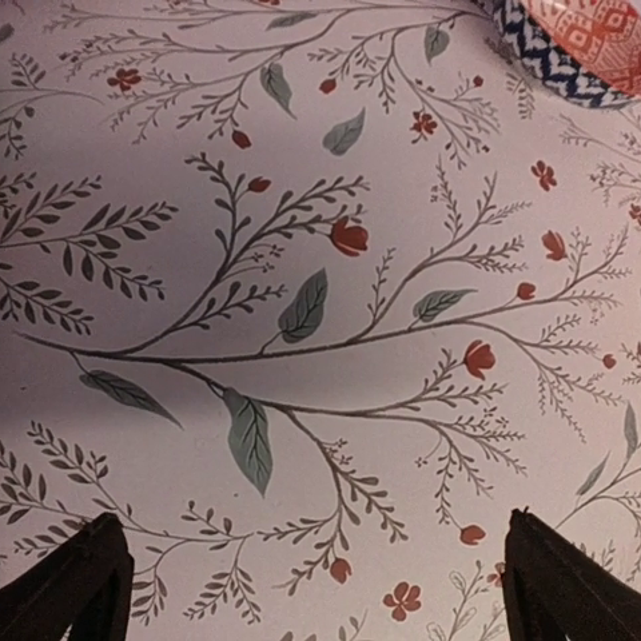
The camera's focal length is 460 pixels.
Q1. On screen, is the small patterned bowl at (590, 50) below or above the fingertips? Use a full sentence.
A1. In the image, the small patterned bowl at (590, 50) is above the fingertips.

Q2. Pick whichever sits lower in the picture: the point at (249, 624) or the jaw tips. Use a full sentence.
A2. In the picture, the point at (249, 624) appears lower than the jaw tips.

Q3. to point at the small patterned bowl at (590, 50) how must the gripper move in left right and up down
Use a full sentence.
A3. The sideways and vertical offset from the gripper's axis to the small patterned bowl at (590, 50) is 17.5 cm right and 14.5 cm up.

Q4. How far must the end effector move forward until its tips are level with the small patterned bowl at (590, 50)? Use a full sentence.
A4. Ignoring sideways offset, the small patterned bowl at (590, 50) is ahead of the fingertips along the tool axis by 20.9 cm.

